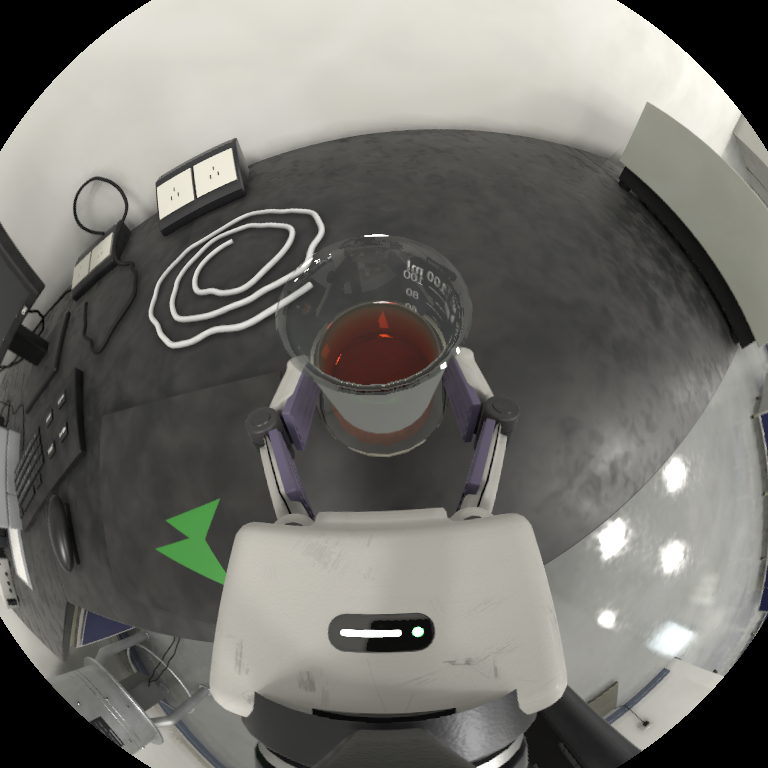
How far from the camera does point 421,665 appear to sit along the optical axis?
0.03 meters

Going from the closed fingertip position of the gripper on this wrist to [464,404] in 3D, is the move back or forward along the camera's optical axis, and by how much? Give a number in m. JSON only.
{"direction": "back", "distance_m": 0.024}

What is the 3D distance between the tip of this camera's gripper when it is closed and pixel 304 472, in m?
0.10

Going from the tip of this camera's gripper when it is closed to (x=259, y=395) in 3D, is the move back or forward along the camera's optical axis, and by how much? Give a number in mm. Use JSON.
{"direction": "forward", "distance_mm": 71}

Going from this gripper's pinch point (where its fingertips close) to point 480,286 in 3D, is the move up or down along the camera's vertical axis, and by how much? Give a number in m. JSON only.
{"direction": "up", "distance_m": 0.094}

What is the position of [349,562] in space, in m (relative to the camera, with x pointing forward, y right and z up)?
(0.046, -0.007, -0.036)

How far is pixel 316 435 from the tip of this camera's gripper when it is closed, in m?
0.09

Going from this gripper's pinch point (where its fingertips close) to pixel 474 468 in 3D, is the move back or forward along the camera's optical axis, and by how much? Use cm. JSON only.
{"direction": "back", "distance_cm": 5.8}

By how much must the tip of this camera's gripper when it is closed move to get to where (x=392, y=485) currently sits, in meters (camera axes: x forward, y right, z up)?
(0.048, 0.008, -0.075)

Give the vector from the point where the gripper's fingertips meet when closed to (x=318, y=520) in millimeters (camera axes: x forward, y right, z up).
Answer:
(-78, -14, -35)

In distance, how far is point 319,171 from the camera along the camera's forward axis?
33.8 centimetres

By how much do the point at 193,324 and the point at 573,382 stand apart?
0.39 meters

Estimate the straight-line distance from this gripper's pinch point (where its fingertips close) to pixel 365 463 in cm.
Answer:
8.2

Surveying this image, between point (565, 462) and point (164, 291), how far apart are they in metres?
0.49

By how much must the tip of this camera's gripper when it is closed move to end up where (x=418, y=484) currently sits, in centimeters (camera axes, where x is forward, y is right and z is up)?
(4.8, 2.6, -7.4)

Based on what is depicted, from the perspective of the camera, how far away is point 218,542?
165 millimetres

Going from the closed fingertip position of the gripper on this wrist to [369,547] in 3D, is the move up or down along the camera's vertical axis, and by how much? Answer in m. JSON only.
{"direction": "down", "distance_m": 0.035}

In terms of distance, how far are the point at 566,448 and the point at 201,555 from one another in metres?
0.32

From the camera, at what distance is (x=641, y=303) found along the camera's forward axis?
241 millimetres

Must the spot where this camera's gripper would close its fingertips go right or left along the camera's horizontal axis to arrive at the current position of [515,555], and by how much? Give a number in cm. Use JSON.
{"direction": "right", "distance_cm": 2.9}
